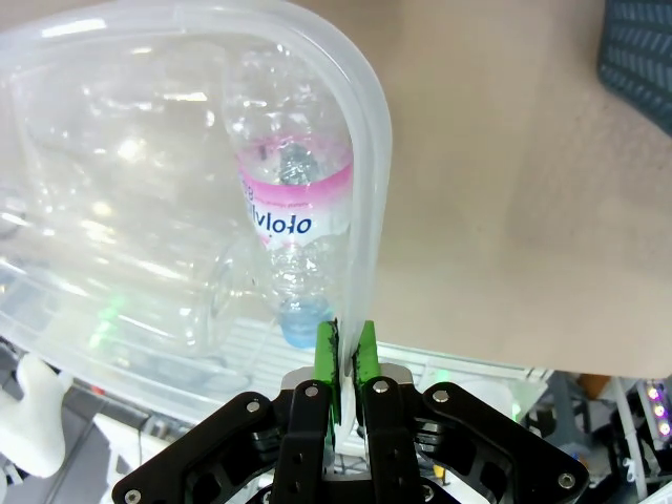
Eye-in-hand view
From the camera's point of view, is pixel x=523, y=64 more than 10 cm away?
Yep

In this picture, how far from the camera is pixel x=395, y=205? A rough figure will do.
About 31 cm

What's the camera's distance to pixel x=396, y=19? A rough figure will do.
About 22 cm

Say the depth of pixel x=494, y=70. A rough figure will do.
About 23 cm

How far from the camera would you say pixel x=450, y=255 is? A rough figure will do.
About 33 cm

Depth of pixel x=604, y=314 from the viewer? A rough figure will do.
About 33 cm

Compute the depth of pixel x=625, y=360 in camera coordinates. A rough figure will do.
About 36 cm

Please determine how far apart pixel x=625, y=360 and pixel x=396, y=19 are. A rough figure will do.
About 45 cm

